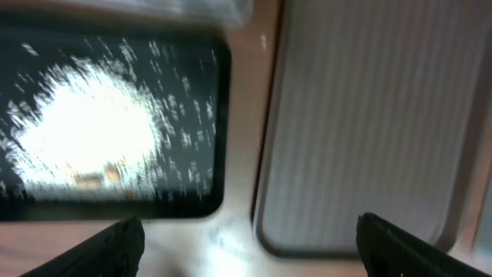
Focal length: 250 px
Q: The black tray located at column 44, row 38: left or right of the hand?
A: left
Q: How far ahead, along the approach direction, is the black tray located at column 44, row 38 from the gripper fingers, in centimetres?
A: 18.8 cm
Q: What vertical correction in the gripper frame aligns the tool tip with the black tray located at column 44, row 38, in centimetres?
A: up: 5.4 cm
